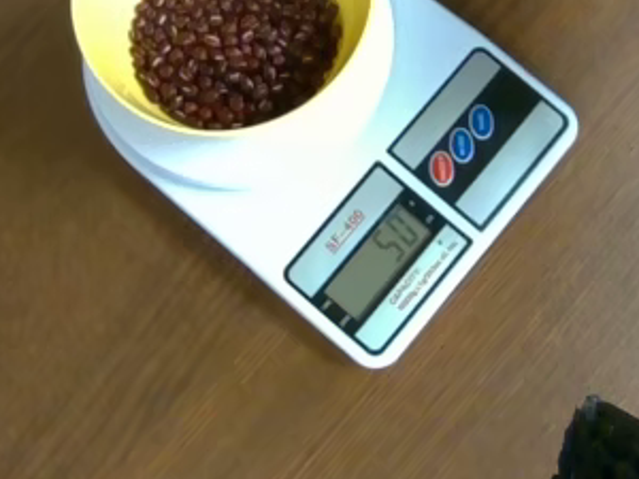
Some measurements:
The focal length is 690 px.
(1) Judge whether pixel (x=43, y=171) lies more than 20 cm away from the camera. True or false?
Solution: true
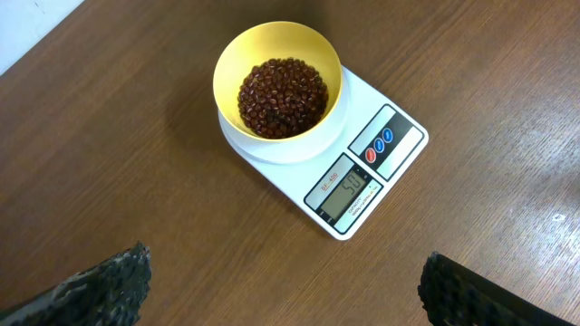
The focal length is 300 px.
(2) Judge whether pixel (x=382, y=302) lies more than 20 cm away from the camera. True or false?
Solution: true
